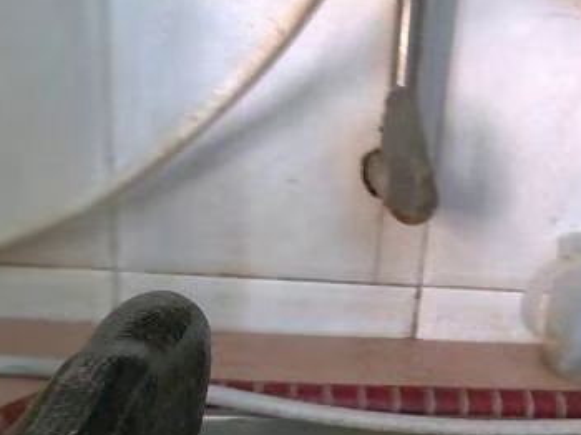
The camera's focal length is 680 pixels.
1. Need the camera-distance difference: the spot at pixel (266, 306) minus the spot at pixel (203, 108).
roughly 5.9 cm
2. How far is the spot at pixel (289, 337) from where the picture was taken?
roughly 41.9 cm
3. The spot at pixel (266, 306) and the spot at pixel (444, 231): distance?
roughly 12.0 cm
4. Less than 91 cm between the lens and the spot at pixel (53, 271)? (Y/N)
Y
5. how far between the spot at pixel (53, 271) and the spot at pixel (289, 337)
roughly 14.6 cm
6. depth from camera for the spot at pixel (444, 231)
roughly 41.0 cm
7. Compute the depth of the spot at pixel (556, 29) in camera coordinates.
roughly 38.0 cm
